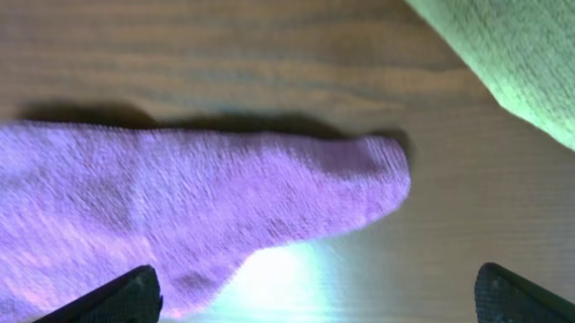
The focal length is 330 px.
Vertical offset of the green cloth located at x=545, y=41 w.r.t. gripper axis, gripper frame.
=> You need 62 millimeters up.
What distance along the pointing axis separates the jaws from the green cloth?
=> Around 102 millimeters to go.
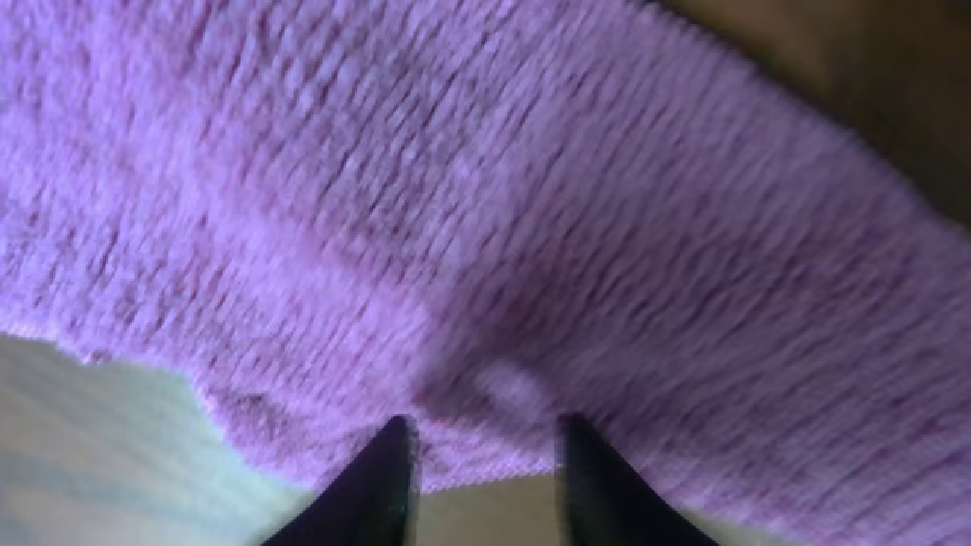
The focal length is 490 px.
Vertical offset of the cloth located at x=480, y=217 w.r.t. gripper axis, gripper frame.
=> You need 41 millimeters up.
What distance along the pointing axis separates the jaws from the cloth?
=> Around 19 millimeters to go.
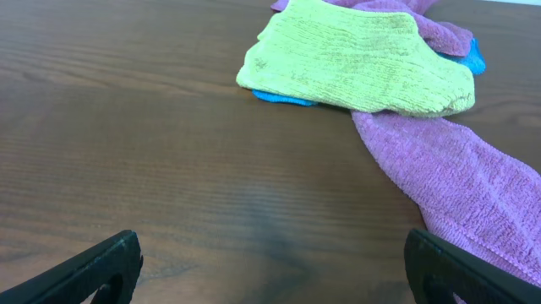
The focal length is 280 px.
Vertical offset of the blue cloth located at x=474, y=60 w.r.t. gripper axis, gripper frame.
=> You need 31 millimeters up.
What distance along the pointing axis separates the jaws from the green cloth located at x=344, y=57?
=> Around 238 millimeters to go.
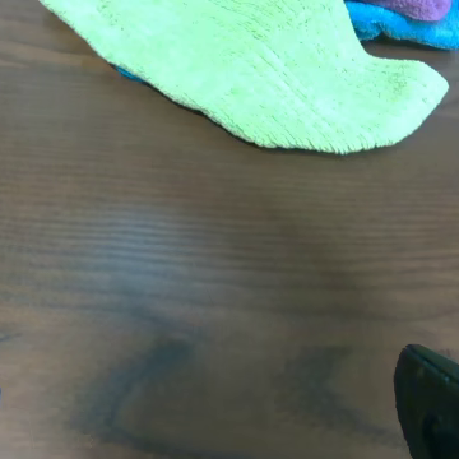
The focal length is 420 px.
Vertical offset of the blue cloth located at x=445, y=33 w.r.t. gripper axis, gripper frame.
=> You need 77 millimeters up.
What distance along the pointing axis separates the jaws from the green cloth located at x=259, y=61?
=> Around 206 millimeters to go.
